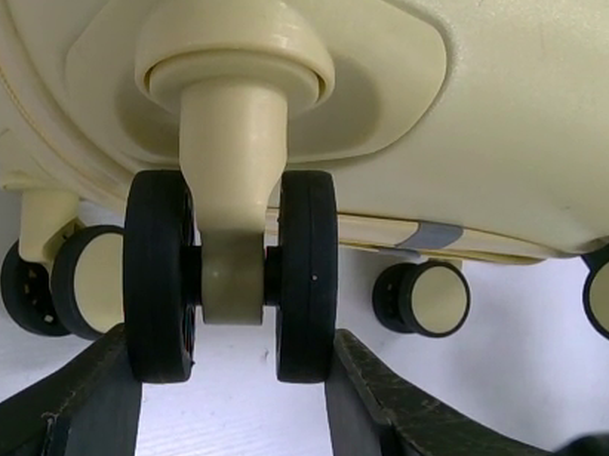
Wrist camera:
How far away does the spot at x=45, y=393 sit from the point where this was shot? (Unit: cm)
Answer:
9.3 cm
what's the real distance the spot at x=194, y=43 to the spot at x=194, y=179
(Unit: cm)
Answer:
2.7 cm
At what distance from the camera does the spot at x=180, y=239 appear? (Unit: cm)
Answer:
12.6 cm
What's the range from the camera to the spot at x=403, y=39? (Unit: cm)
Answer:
14.1 cm
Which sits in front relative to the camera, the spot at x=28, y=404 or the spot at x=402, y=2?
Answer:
the spot at x=28, y=404
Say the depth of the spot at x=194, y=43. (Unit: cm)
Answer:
11.7 cm
